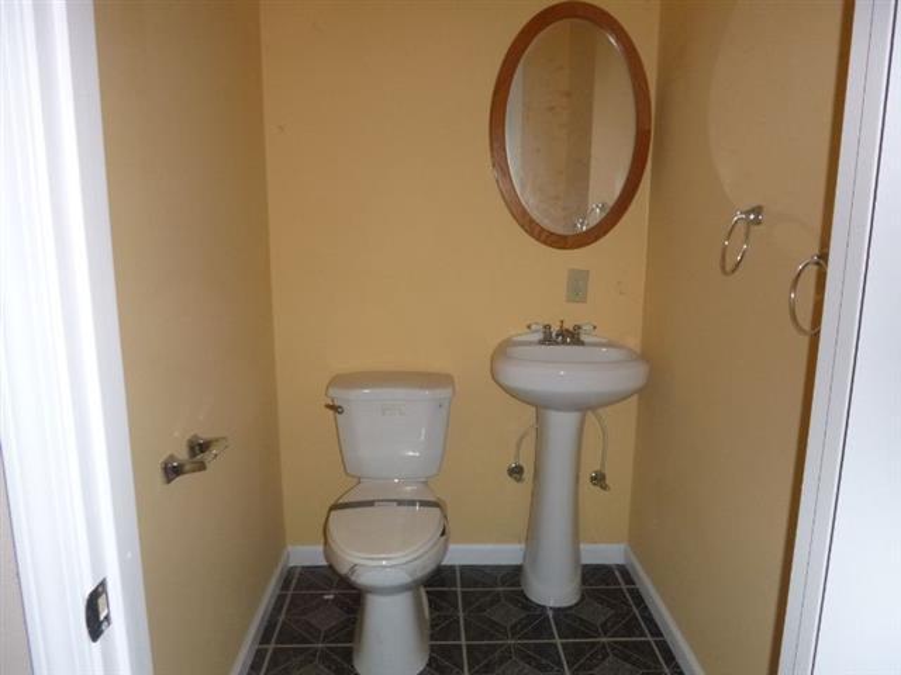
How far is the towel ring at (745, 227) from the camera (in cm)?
151.5
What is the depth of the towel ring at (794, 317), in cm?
124.3
